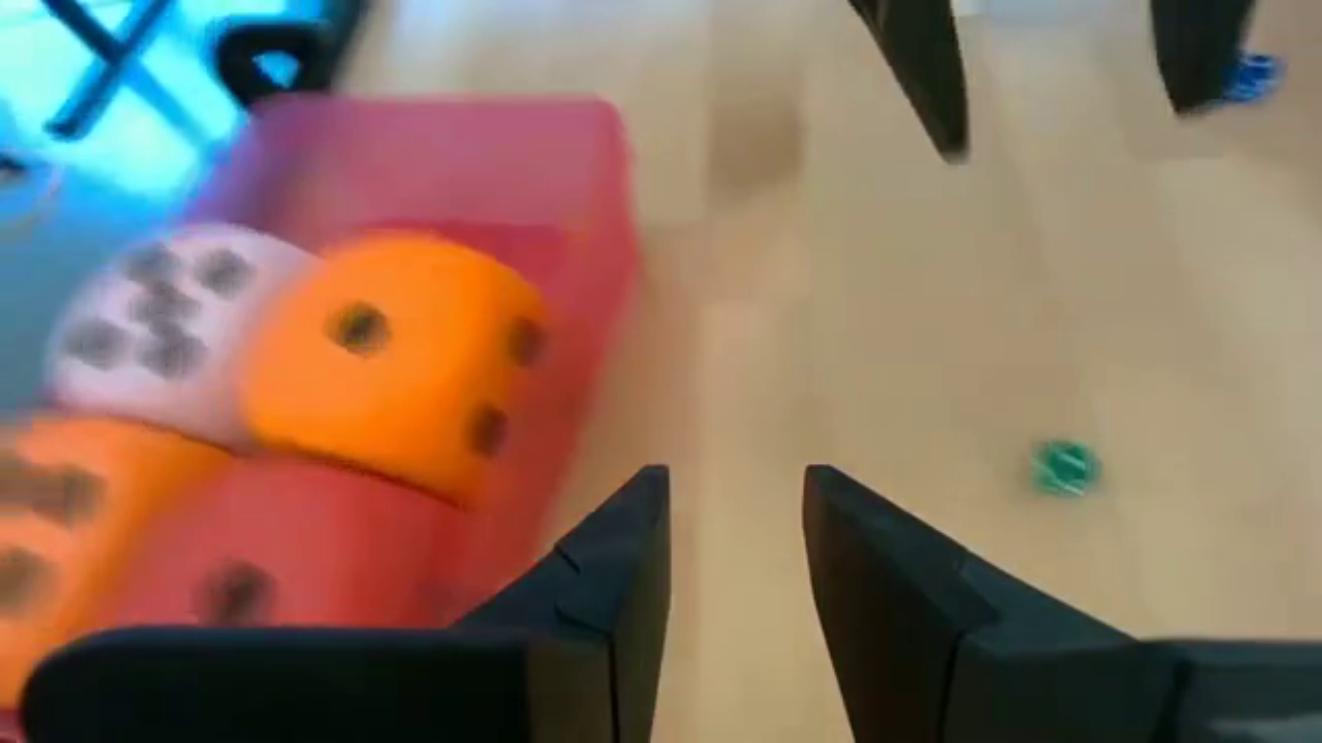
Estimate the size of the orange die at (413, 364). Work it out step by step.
Physical size: about 8.2 cm
Edge pixels: (274, 308), (510, 403)
Size in the image = sqrt((510 - 274)^2 + (403 - 308)^2) = 254 px
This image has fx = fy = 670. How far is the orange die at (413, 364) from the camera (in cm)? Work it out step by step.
Distance from the camera = focal length * physical size / size in the image = 670 * 8.2 / 254 = 21.6 cm
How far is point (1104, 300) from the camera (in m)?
0.25
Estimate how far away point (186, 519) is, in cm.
18.3
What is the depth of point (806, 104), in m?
0.33
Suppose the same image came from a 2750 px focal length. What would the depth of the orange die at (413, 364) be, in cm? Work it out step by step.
Distance from the camera = focal length * physical size / size in the image = 2750 * 8.2 / 254 = 88.8 cm
